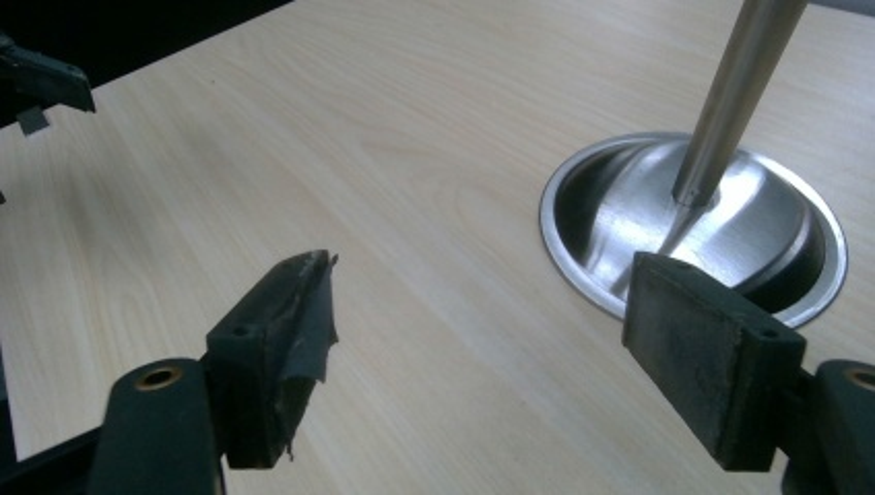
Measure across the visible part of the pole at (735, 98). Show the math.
Real size ≈ 1.9 cm
Opposite edges: (710, 86), (755, 108)
Size in the image = √((755 - 710)² + (108 - 86)²) = 50 px
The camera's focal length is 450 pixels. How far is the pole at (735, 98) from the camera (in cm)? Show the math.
Depth = focal length · real size / size in the image = 450 · 1.9 / 50 = 17.1 cm
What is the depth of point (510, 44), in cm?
38.0
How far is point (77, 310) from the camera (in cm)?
26.1
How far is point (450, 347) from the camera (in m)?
0.216
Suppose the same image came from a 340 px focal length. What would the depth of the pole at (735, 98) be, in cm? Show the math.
Depth = focal length · real size / size in the image = 340 · 1.9 / 50 = 12.9 cm
